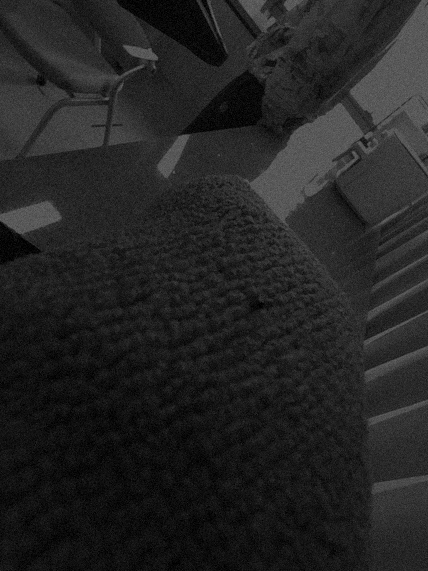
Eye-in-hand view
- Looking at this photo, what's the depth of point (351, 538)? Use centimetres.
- Depth: 6.2cm.
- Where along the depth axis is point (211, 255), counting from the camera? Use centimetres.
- Point (211, 255) sits about 7.3cm away.
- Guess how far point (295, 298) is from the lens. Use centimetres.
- Roughly 7.6cm.
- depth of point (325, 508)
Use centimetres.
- Point (325, 508) sits about 6.0cm away.
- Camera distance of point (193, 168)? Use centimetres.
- 75.1cm.
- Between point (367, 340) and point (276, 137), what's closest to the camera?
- That would be point (367, 340).
